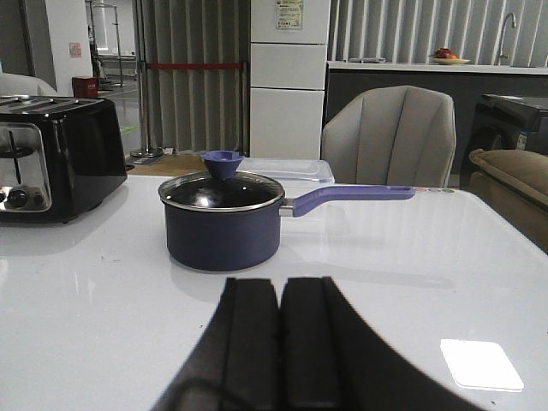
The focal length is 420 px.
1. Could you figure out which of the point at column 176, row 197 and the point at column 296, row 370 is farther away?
point at column 176, row 197
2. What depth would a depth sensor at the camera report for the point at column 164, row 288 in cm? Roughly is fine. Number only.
51
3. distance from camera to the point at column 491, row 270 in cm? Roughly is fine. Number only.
58
